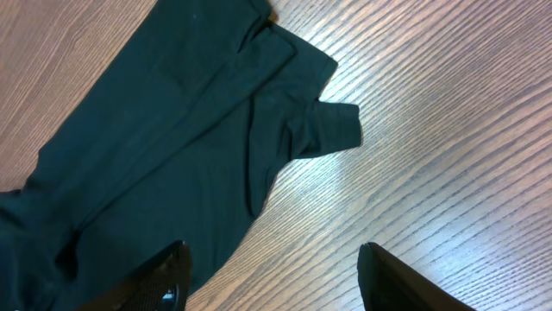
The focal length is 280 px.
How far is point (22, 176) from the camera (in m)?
0.42
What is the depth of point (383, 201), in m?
0.27
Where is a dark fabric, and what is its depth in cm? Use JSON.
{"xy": [200, 112], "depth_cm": 31.6}
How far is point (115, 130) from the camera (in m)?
0.35
